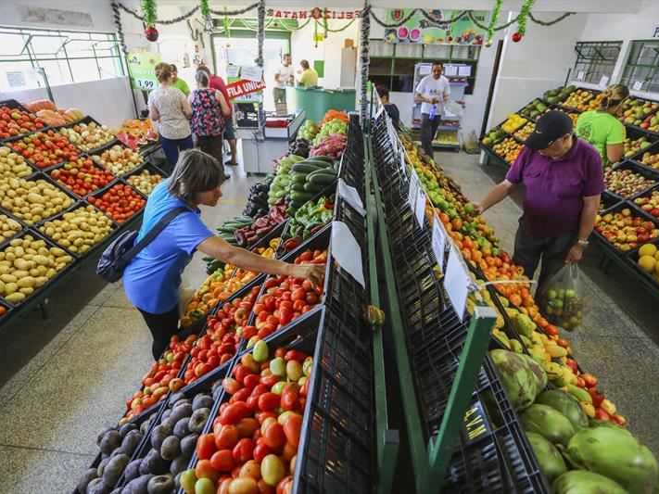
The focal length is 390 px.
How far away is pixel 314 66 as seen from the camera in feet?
50.5

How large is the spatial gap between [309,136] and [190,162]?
402cm

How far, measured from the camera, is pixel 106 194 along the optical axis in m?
5.00

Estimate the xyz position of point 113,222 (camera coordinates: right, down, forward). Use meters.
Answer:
(-2.58, -0.29, 4.63)

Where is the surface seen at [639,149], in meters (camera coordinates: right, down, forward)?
(4.33, -1.36, 5.49)

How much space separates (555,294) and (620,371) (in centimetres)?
96

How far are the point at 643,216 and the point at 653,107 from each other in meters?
2.61

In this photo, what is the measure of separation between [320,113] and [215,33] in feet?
25.9

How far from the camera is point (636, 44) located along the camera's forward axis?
23.1 feet

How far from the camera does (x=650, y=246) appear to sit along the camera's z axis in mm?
4083

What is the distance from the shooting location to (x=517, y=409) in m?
1.34

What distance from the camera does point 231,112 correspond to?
6.88m

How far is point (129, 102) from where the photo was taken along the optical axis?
30.6 ft

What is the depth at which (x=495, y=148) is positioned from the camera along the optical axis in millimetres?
8367

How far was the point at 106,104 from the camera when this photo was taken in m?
8.37

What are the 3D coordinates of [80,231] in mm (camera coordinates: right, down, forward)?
(-2674, -169, 4151)

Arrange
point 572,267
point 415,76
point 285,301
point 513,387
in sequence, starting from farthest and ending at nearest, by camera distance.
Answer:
point 415,76
point 572,267
point 285,301
point 513,387

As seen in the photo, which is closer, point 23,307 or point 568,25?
point 23,307

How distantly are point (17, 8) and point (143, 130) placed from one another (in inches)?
109

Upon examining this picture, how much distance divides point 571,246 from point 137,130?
8.39 meters

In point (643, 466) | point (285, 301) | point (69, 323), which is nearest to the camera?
point (643, 466)

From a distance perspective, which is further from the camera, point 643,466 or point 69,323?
point 69,323

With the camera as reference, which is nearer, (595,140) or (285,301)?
(285,301)
